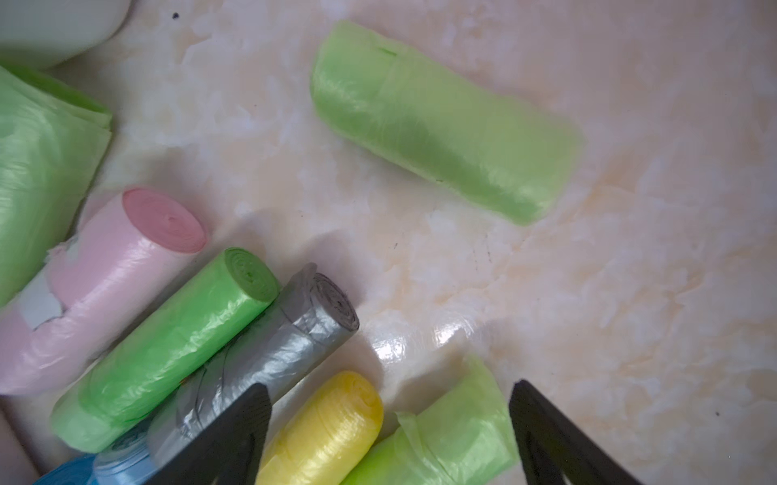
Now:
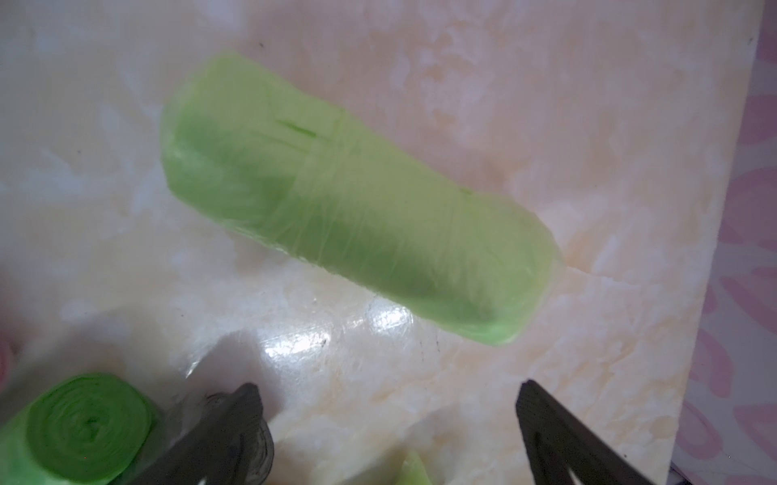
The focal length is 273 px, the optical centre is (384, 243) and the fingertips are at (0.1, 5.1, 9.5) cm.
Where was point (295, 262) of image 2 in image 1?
[376, 180]
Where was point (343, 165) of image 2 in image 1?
[412, 73]
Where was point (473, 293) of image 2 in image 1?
[503, 175]
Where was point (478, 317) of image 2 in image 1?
[509, 194]
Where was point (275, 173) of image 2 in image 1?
[374, 77]
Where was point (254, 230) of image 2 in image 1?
[355, 131]
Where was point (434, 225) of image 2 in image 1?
[473, 116]
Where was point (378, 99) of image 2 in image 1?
[435, 55]
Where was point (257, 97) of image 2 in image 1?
[363, 39]
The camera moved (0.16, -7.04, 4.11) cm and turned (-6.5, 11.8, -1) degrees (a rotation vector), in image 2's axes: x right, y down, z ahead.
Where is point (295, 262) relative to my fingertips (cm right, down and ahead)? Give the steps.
In image 1: (376, 180)
Lens distortion: small
Corrected for the turn = (376, 180) rotated by (6.5, -11.8, 1) degrees = (319, 143)
Shift in y = 143 - 262 = -119 px
Pixels from centre = 143 - 243 = -100 px
Depth = (focal length * move down - pixels from centre * move ahead) / shift = (273 * (-7.04) - (-100) * 4.11) / (-119) = (-1921.92 - (-411)) / (-119) = -1510.92 / (-119) = 12.7 cm
Right of the camera = (x - centre x) * depth / focal length = (295 - 384) * 12.7 / 273 = -4.1 cm
Down from the camera = (y - centre y) * depth / focal length = (262 - 243) * 12.7 / 273 = 0.9 cm
From the fingertips = (right, down, depth) - fingertips = (-4.1, 0.9, 12.7) - (0.1, 5.1, 9.5) = (-4.2, -4.2, 3.2) cm
Between the fingers? no
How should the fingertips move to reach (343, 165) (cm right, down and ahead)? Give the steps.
In image 1: (412, 73)
Lens distortion: small, but non-square pixels can throw off triangulation
Depth by eye ≈ 8.2 cm
Right of the camera ≈ -1.2 cm
Down from the camera ≈ -2.2 cm
From the fingertips = (right, down, depth) - fingertips = (-1.2, -2.2, 8.2) - (0.1, 5.1, 9.5) = (-1.3, -7.3, -1.3) cm
Between the fingers? no
